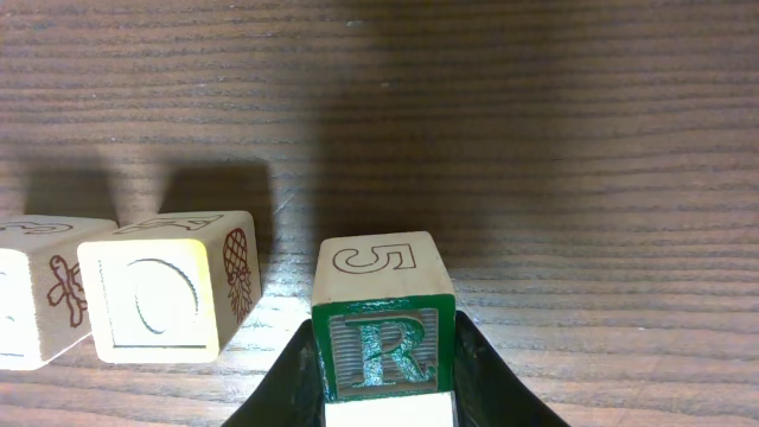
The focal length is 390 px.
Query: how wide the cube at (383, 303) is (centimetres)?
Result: 2.9
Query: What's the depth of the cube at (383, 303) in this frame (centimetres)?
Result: 7.6
